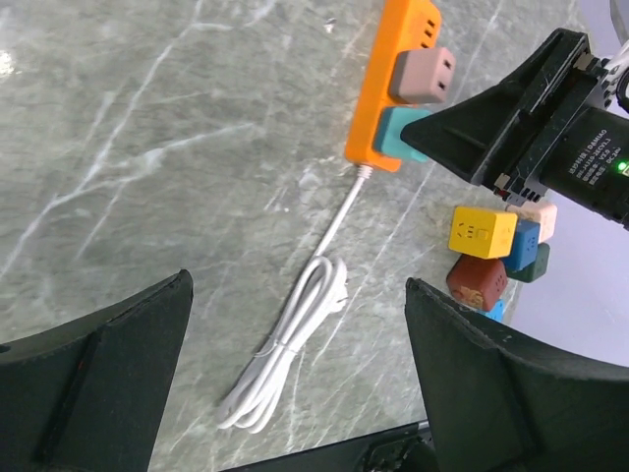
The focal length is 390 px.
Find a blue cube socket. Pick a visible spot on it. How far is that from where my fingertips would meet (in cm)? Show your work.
Where the fingertips would meet: pixel (297, 284), depth ≈ 14.9 cm
Blue cube socket: pixel (523, 256), depth ≈ 54.6 cm
Forward = object depth − fingertip depth = 54.6 − 14.9 = 39.7 cm
Right of the fingertips ≈ 30.6 cm
Down from the fingertips ≈ 0.8 cm
Straight-line distance = √(forward² + right² + down²) = √(39.7² + 30.6² + 0.8²) = 50.1 cm
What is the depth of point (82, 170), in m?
0.235
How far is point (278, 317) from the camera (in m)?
0.364
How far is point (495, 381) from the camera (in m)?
0.074
